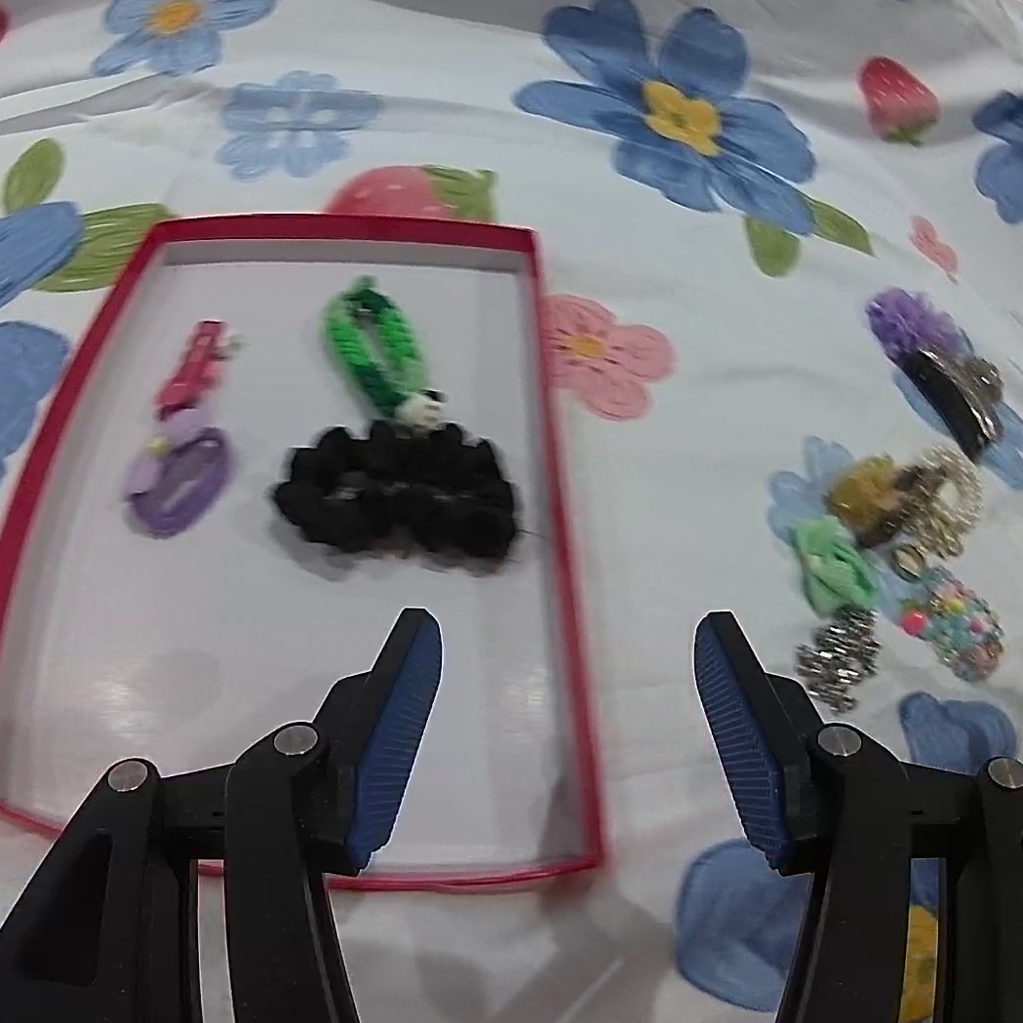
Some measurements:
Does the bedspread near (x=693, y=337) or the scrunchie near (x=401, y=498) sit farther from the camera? The bedspread, it's more distant.
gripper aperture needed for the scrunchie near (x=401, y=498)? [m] 0.049 metres wide.
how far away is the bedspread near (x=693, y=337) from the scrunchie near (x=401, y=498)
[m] Estimated: 0.191 metres.
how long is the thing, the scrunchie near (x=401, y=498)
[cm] Looks like 8.8 centimetres.
